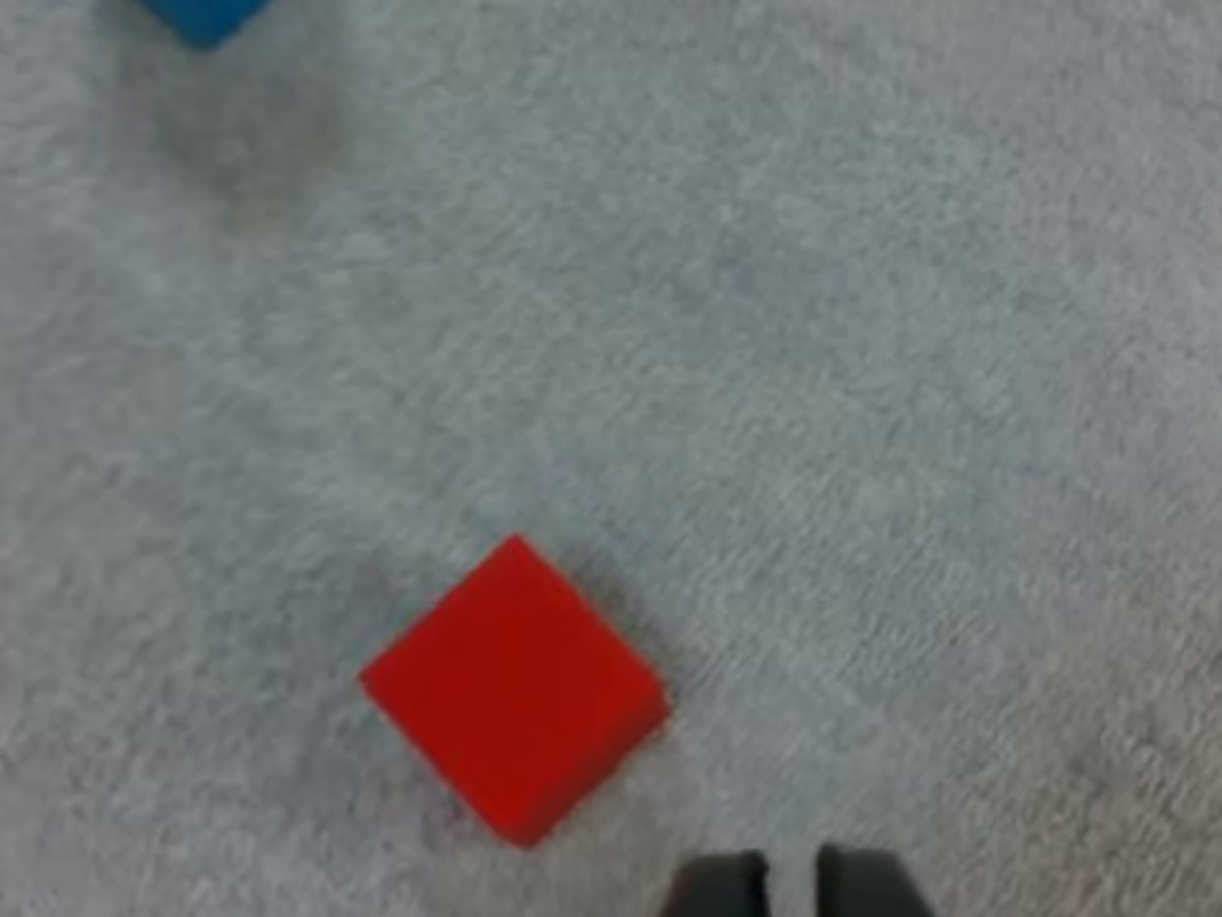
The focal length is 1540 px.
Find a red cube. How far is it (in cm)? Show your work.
Pixel: (514, 687)
Edges: (434, 771), (600, 614)
Size in the image = √((600 - 434)² + (771 - 614)²) = 228 px
Physical size ≈ 3.9 cm
Distance from the camera = focal length · physical size / size in the image = 1540 · 3.9 / 228 = 26.3 cm
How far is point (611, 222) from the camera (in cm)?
32.9
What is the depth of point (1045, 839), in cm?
29.8
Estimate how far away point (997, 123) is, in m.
0.333
